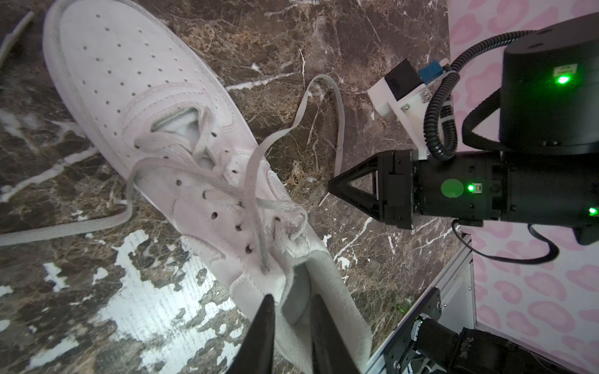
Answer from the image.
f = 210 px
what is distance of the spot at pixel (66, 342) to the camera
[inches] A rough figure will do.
Its depth is about 6 inches.
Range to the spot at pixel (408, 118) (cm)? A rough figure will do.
I'd estimate 20 centimeters.
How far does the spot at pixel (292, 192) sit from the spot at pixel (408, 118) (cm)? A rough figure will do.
Estimated: 14 centimeters.
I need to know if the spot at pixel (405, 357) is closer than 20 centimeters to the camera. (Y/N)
N
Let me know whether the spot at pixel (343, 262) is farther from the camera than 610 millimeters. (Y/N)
N
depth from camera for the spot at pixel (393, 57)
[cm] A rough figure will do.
34 centimeters from the camera.
